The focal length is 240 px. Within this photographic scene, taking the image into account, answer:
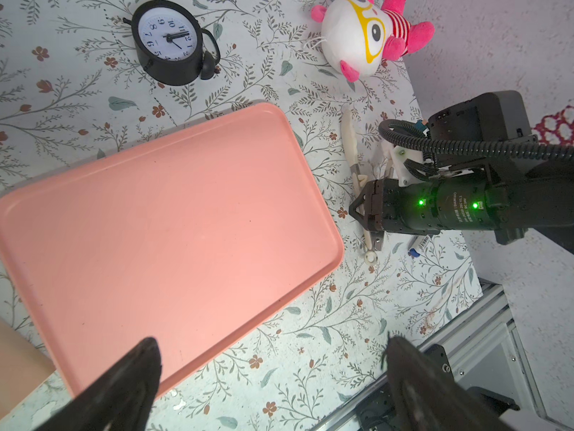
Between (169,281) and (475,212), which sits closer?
(475,212)

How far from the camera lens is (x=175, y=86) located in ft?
1.10

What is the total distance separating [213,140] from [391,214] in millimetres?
265

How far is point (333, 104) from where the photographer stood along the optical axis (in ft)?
1.42

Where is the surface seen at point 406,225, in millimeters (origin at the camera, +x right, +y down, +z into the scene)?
(154, 11, 318)

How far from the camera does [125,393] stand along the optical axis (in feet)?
0.23

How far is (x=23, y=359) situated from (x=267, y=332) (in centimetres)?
26.5

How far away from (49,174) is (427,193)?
17.46 inches

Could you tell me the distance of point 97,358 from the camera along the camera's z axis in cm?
26.7

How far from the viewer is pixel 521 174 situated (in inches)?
8.06

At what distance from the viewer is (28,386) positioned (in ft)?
0.72

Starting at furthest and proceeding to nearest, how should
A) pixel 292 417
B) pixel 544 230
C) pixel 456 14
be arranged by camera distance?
pixel 456 14 > pixel 292 417 > pixel 544 230

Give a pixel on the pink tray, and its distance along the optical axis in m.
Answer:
(161, 224), 0.306 m

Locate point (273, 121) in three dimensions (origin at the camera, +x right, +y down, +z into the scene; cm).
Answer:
(-2.3, -13.9, 38.1)

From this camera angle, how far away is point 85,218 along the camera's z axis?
0.903 ft

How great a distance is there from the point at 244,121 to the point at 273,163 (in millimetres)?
73

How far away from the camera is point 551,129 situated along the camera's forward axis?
16.10 inches

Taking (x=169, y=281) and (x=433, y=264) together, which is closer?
(x=169, y=281)
